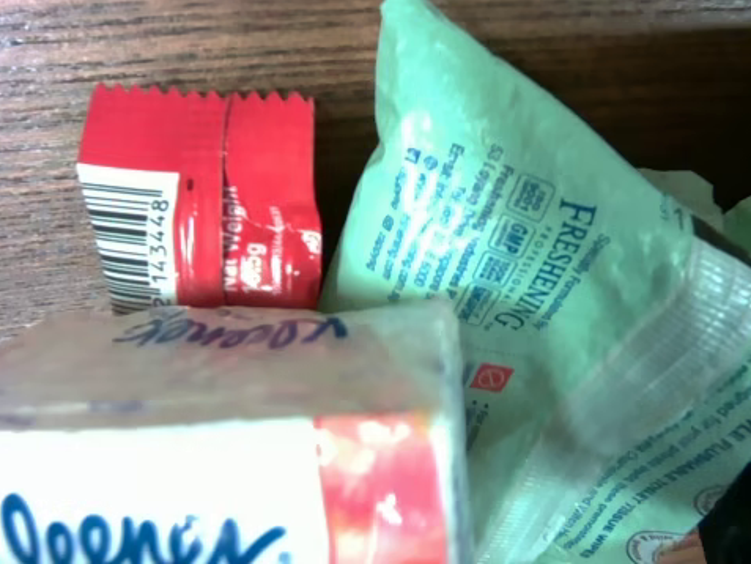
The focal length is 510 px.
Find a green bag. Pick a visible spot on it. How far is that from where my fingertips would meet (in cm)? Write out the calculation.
Where the fingertips would meet: at (435, 462), depth ~ 9.5 cm
Green bag: at (651, 366), depth ~ 6.7 cm
Forward = object depth - fingertip depth = 6.7 - 9.5 = -2.8 cm
Right of the fingertips ~ 2.9 cm
Down from the fingertips ~ -2.3 cm
Distance = sqrt(forward**2 + right**2 + down**2) = sqrt((-2.8)**2 + 2.9**2 + (-2.3)**2) = 4.6 cm
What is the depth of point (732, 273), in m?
0.063
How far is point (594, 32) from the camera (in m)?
0.085
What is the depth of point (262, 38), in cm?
7.8
